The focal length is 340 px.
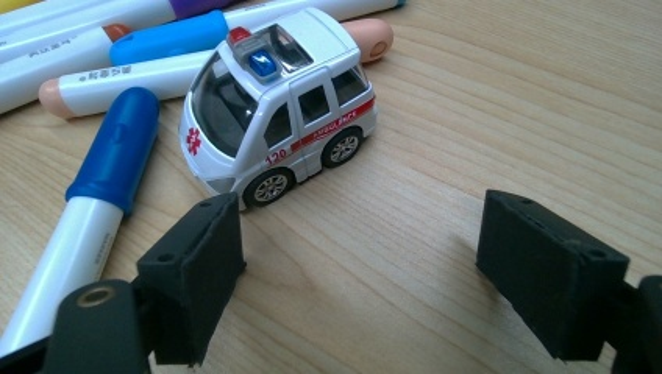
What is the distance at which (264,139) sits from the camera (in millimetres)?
92

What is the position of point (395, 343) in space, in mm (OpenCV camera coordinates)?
(18, 43, 92)

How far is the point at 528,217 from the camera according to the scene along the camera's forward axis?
0.232 feet

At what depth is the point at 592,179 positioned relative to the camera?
0.119 meters

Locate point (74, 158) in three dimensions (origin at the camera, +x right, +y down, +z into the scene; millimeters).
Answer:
(-94, -11, 124)

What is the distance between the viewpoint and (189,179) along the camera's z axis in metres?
0.119

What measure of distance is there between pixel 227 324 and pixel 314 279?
2.7cm

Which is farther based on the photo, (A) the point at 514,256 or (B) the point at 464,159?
(B) the point at 464,159

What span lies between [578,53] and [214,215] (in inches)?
6.77

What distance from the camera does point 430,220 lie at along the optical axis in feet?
0.364

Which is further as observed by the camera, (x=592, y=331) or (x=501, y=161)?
(x=501, y=161)

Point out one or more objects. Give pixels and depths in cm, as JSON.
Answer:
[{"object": "toy car", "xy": [277, 117], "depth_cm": 9.1}]

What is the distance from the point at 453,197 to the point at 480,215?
0.010m

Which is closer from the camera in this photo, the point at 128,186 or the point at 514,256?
the point at 514,256

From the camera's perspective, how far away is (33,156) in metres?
0.124

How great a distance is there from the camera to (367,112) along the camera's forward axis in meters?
0.111

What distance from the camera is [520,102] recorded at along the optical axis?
137 millimetres

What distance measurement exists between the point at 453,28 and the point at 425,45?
20 mm
